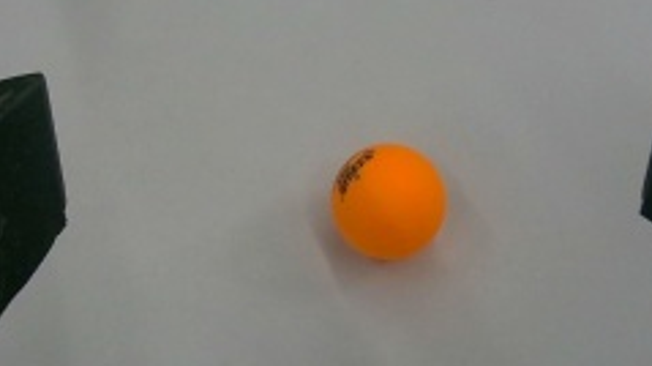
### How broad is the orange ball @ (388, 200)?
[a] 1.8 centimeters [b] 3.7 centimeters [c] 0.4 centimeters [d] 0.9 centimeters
b

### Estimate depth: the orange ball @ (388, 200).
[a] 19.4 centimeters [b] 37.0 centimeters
a

